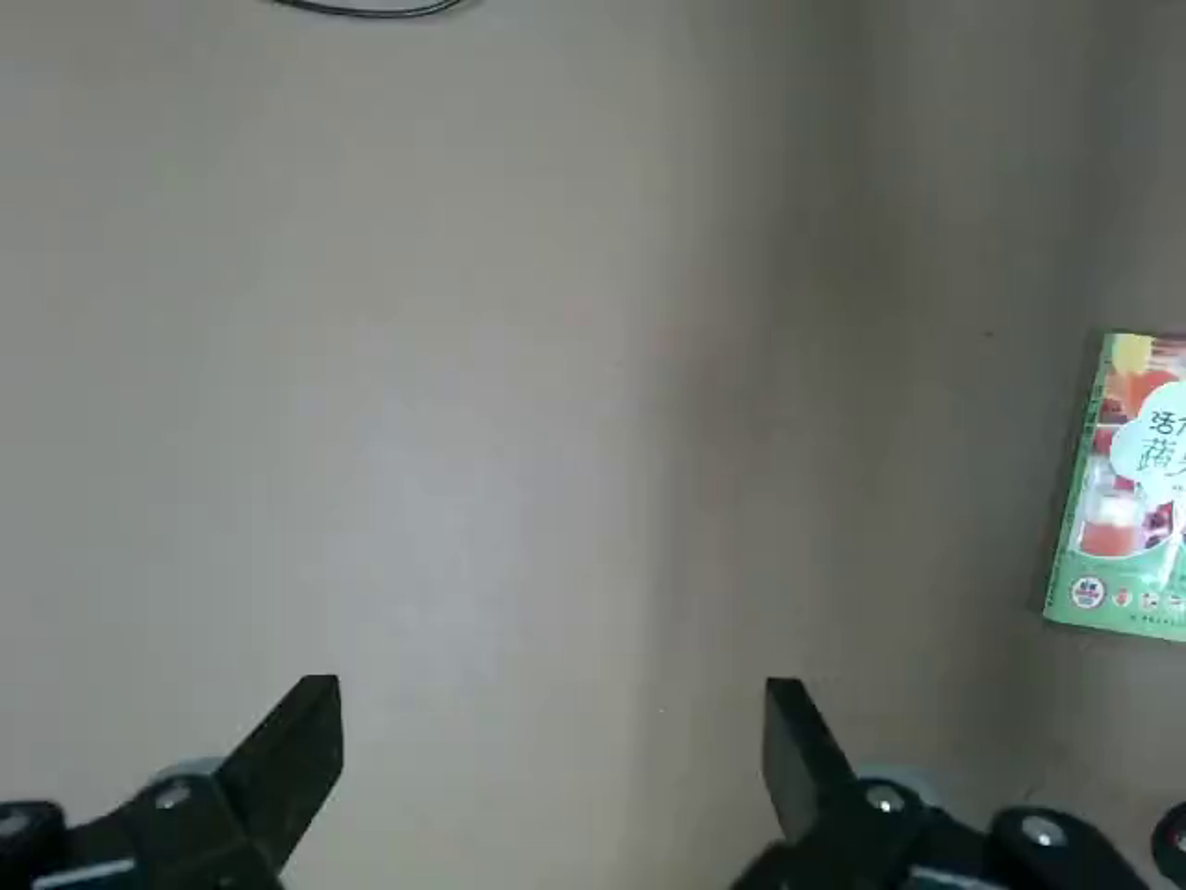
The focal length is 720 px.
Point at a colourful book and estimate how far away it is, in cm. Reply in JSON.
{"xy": [1131, 483], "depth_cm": 58.0}
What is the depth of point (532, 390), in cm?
57.8
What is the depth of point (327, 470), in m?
0.584
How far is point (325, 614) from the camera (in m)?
0.598
